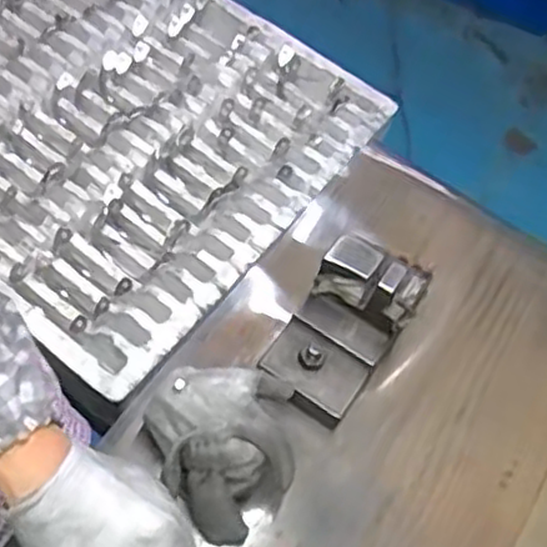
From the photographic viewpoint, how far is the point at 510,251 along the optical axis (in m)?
0.59

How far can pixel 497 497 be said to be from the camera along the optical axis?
1.616ft

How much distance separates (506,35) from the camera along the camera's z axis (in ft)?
6.73

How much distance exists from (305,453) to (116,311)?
36.1cm

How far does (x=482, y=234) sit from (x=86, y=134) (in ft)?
1.66

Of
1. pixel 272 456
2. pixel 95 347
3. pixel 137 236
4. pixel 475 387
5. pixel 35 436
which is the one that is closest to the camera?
pixel 35 436

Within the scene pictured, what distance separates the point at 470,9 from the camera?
214.2 cm

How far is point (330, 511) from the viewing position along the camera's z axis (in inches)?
18.07

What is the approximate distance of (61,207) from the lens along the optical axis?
0.81 metres

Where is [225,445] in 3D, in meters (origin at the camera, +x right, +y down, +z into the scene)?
(-0.027, 0.094, 0.416)

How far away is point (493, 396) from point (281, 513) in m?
0.17

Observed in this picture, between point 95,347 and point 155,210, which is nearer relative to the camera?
point 95,347

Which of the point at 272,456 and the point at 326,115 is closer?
the point at 272,456

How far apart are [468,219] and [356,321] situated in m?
0.17

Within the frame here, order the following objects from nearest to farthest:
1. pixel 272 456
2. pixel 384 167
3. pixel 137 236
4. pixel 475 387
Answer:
pixel 272 456 < pixel 475 387 < pixel 384 167 < pixel 137 236

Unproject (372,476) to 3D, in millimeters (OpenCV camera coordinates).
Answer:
(60, 125, 476)

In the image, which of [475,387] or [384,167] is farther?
[384,167]

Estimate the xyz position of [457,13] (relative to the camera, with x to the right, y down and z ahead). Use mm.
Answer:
(512, -729, 2114)

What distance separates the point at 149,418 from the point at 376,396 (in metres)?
0.16

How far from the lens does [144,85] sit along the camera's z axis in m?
0.95

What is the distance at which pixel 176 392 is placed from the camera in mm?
428

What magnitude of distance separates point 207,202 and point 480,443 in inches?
18.59

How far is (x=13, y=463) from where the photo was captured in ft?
1.16
